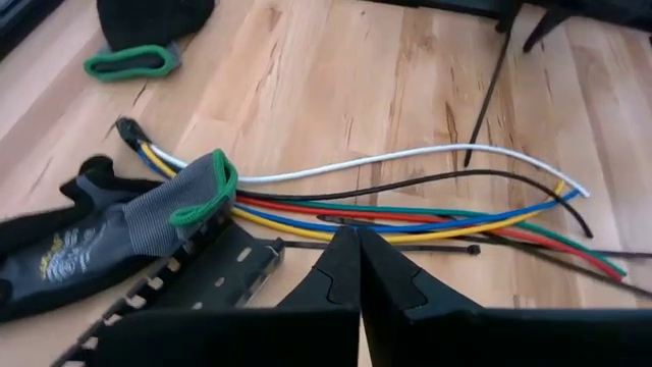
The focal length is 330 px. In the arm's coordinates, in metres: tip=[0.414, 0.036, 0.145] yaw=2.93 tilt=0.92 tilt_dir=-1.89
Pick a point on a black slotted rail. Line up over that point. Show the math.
Black slotted rail: pixel (194, 280)
Where the gripper would land: (314, 323)
Error right in the image ≈ -0.085 m
Error up in the image ≈ 0.025 m
Image right, in the arm's axes = (cos(yaw), sin(yaw)) = (cos(2.93), sin(2.93)) = (-0.978, 0.210)
Image up, in the arm's axes = (-sin(yaw), cos(yaw)) = (-0.210, -0.978)
Move = error right · image right + error up · image up = -0.085 · (-0.978, 0.210) + 0.025 · (-0.210, -0.978) = (0.078, -0.042) m
Goal = tip + move = (0.414, 0.036) + (0.078, -0.042) = (0.492, -0.006) m
Length of the move = √(0.078² + (-0.042)²) = 0.089 m
Lined up before the move (within 0.02 m)? 0.089 ≥ 0.02, so no
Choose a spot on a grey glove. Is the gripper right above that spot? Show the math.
Grey glove: pixel (132, 220)
Where the gripper would land: (314, 323)
Error right in the image ≈ -0.124 m
Error up in the image ≈ 0.054 m
Image right, in the arm's axes = (cos(yaw), sin(yaw)) = (cos(2.93), sin(2.93)) = (-0.978, 0.210)
Image up, in the arm's axes = (-sin(yaw), cos(yaw)) = (-0.210, -0.978)
Move = error right · image right + error up · image up = -0.124 · (-0.978, 0.210) + 0.054 · (-0.210, -0.978) = (0.110, -0.079) m
Goal = tip + move = (0.414, 0.036) + (0.110, -0.079) = (0.524, -0.043) m
Length of the move = √(0.110² + (-0.079)²) = 0.135 m
Lined up (within 0.02 m)? 0.135 ≥ 0.02, so no
